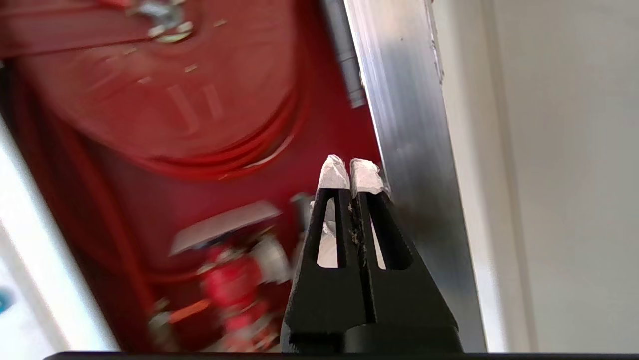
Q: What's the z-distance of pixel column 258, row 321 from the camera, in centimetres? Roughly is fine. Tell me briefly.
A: Roughly 65 cm.
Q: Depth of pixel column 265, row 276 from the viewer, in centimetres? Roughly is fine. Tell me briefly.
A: 63 cm, roughly.
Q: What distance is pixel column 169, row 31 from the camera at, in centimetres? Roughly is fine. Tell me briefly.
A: 48 cm.
